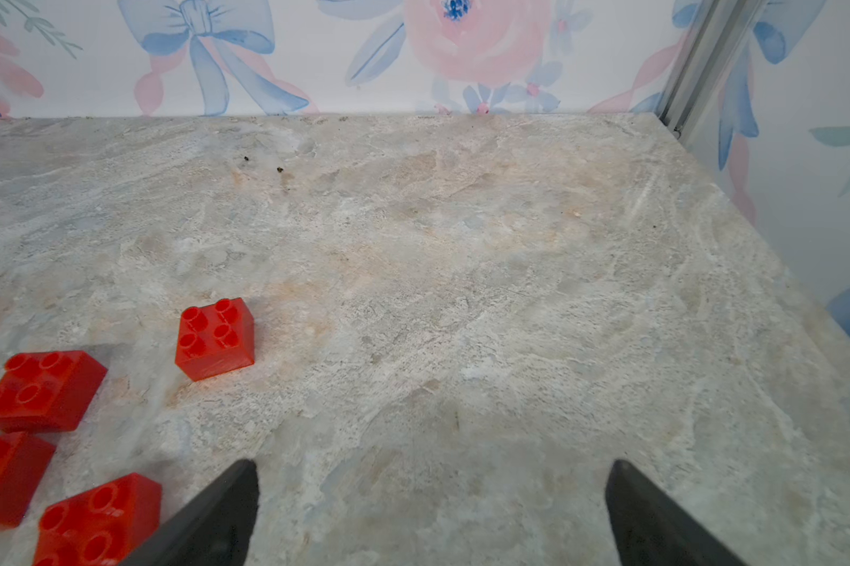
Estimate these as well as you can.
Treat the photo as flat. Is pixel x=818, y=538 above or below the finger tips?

below

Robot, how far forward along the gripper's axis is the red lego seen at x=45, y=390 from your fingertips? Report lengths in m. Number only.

0.064

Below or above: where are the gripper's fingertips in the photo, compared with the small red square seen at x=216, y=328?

below

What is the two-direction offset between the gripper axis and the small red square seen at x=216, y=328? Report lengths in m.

left: 0.118 / down: 0.020

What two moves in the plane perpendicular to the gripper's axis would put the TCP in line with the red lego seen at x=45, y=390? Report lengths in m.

left: 0.186 / down: 0.033

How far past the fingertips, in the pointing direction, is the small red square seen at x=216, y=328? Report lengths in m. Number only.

0.094

